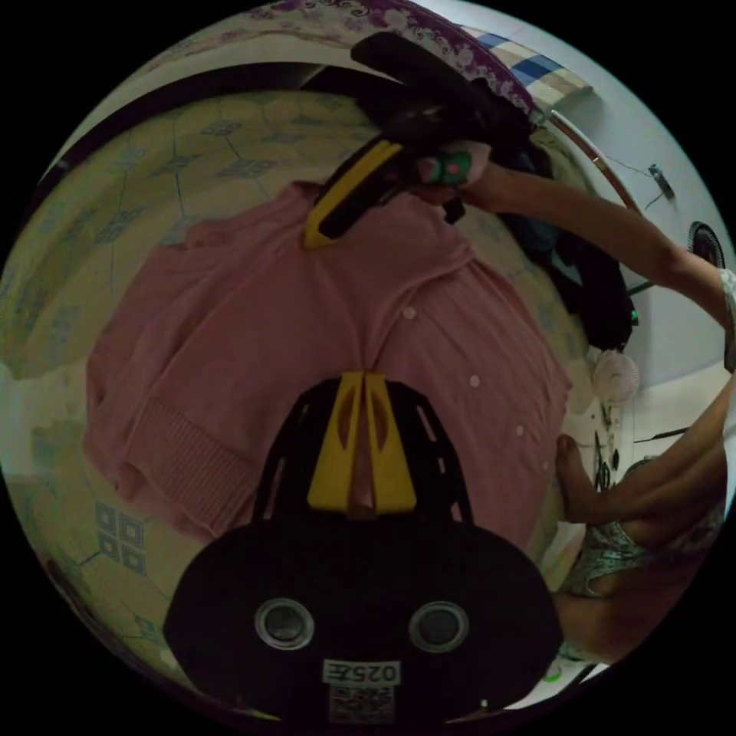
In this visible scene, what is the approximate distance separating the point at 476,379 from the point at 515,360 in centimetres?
10.3

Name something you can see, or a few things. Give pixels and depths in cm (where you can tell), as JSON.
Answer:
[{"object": "pink cardigan", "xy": [253, 330], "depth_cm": 15.0}, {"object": "ribbed cuff", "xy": [191, 468], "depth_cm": 11.0}, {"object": "small white fan", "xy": [616, 377]}, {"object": "yellowish patterned mat", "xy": [115, 231]}]

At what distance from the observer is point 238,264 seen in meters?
0.15

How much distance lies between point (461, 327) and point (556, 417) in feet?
0.89

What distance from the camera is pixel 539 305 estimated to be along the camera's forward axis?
382 mm

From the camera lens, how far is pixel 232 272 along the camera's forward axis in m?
0.15

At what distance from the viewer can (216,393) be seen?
5.12 inches

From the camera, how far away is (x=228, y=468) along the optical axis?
12.2cm

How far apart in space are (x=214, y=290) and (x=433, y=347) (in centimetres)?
21.4

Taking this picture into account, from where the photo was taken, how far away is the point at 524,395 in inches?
10.59

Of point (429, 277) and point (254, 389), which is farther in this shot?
point (429, 277)

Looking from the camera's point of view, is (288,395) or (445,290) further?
(445,290)

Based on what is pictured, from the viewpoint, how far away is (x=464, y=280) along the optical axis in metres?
0.27

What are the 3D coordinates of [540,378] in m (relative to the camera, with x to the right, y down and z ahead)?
(0.285, 0.006, 0.300)

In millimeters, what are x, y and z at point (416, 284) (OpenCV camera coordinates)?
(48, -100, 223)

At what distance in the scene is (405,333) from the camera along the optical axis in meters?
0.21

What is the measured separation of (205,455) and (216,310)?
11.1cm

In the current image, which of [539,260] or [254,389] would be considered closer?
[254,389]
